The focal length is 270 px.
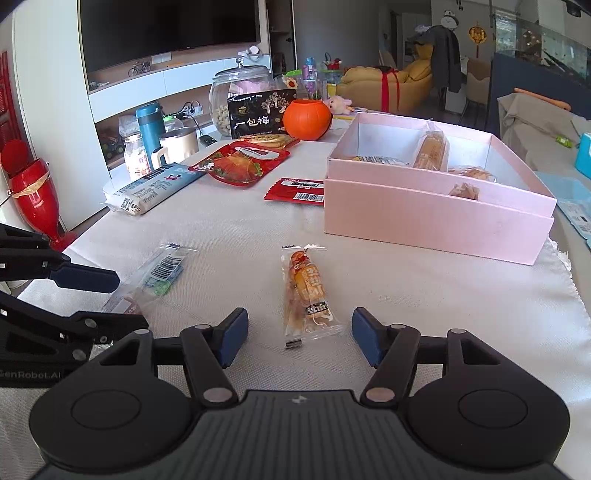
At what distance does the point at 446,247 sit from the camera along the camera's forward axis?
0.204 metres

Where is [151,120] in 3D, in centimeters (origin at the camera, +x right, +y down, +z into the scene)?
(-35.1, -30.3, 53.3)

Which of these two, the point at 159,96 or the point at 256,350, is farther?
the point at 159,96

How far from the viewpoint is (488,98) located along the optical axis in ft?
4.665

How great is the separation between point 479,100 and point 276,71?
7.179 ft

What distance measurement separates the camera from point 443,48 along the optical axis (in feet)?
4.252

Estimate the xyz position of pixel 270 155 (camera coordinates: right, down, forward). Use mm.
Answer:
(-40, -130, 367)

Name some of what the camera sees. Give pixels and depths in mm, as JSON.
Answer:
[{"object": "blue-white bag", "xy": [155, 188], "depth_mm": 307}, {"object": "red roast-chicken bag", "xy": [240, 166], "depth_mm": 336}, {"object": "orange snack packet", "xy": [307, 294], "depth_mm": 158}, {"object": "open pink box", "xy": [435, 206], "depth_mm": 187}, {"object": "orange pumpkin pot", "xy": [306, 119], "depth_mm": 744}, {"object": "red flat packet", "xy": [296, 189], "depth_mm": 288}]

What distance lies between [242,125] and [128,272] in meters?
0.762

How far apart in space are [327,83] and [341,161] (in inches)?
143.62

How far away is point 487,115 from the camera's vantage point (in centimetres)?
146.2

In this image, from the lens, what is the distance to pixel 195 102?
1998 millimetres

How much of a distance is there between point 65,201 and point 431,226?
1.865 m

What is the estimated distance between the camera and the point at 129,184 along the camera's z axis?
0.321 metres

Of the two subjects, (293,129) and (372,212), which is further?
(293,129)

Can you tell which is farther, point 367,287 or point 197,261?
point 197,261

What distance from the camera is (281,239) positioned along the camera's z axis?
232 millimetres

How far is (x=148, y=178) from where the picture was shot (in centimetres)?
33.6
